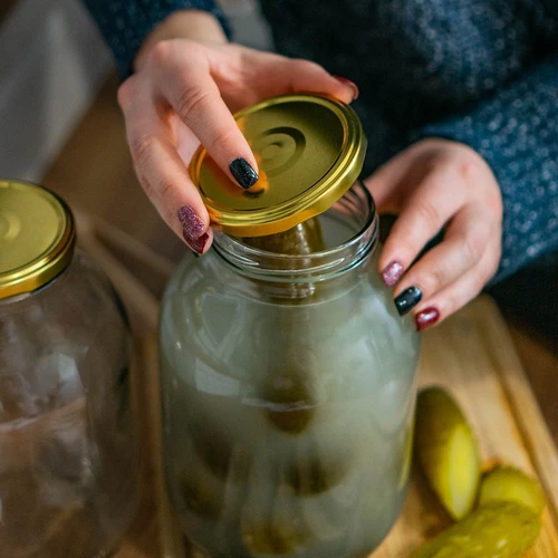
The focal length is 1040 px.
the pickle on board @ [448, 451]/the jar lid on jar @ [286, 164] farther from lens: the pickle on board
the large glass jar @ [287, 394] → the jar lid on jar @ [286, 164] length: 0.11 m
Euclidean distance the spot at pixel [54, 400] to the spot at pixel [324, 471]: 0.14 m
the large glass jar @ [287, 394] depth value: 0.49 m
